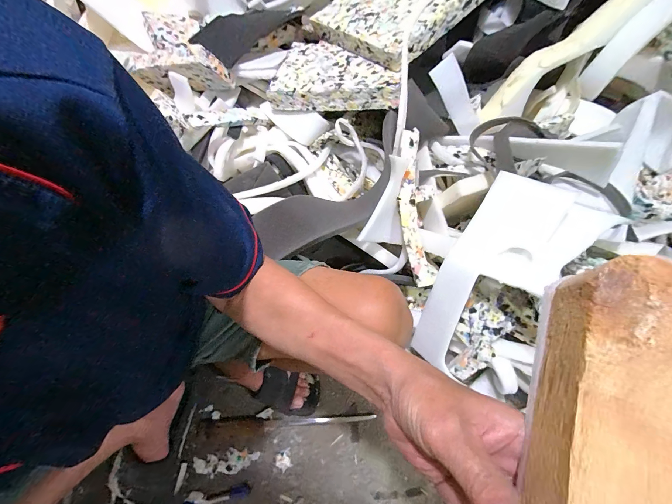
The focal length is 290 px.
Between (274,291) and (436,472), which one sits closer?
(436,472)

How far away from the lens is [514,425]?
0.563ft

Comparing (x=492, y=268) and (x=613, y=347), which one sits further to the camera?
(x=492, y=268)

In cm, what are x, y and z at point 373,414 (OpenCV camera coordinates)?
(8.1, 34.8, 61.0)

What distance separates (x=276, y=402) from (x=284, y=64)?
0.76m

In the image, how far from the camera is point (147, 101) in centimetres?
18.7

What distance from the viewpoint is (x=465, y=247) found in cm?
52.1

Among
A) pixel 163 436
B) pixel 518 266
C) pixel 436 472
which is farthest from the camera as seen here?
pixel 163 436

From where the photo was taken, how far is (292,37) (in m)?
0.77

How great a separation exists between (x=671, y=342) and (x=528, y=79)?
25.37 inches

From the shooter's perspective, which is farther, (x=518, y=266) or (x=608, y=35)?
(x=608, y=35)

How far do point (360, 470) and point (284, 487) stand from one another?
154 millimetres

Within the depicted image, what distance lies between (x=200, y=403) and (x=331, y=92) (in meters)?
0.72

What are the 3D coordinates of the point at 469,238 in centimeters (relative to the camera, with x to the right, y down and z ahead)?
(24.4, -2.4, 52.0)

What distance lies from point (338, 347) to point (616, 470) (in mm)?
178

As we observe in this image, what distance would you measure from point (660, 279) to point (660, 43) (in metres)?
0.80

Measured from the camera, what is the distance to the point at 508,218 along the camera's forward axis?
0.48m

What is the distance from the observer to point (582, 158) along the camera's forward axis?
49.6cm

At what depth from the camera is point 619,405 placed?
12.1cm

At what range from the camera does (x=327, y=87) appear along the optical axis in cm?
60.2

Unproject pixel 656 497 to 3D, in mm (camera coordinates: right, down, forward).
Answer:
(124, 95, 110)

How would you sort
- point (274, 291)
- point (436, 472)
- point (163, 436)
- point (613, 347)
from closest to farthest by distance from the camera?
point (613, 347) → point (436, 472) → point (274, 291) → point (163, 436)

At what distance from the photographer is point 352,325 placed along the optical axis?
0.26m
